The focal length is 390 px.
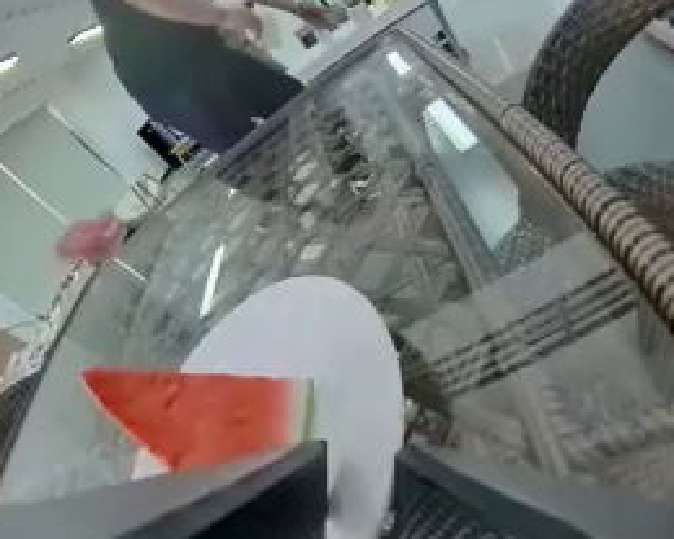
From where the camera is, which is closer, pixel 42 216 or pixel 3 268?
pixel 3 268

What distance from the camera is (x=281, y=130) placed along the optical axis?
0.411 m

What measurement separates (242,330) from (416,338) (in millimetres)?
85

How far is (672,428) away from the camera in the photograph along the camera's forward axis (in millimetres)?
70

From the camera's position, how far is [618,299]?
0.097m

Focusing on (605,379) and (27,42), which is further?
(27,42)

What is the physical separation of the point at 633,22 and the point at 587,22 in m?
0.049

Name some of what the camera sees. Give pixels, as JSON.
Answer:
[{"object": "watermelon", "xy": [195, 413]}, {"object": "white plate", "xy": [302, 351]}, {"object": "glass-topped counter", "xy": [418, 180]}]

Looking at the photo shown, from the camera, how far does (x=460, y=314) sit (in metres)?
0.135

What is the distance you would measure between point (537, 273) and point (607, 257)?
0.023 metres

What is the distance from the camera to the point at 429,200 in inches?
7.32

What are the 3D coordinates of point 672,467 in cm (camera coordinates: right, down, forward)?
(7.4, 4.6, 6.5)

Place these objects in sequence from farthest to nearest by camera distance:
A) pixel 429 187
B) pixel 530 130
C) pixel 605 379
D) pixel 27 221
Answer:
pixel 27 221
pixel 429 187
pixel 530 130
pixel 605 379

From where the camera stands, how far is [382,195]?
217 millimetres

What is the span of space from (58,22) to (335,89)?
4604 millimetres

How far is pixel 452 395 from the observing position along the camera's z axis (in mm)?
118

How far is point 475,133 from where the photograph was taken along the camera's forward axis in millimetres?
189

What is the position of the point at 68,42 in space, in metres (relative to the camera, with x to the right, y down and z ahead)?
(-3.158, -2.580, 3.657)
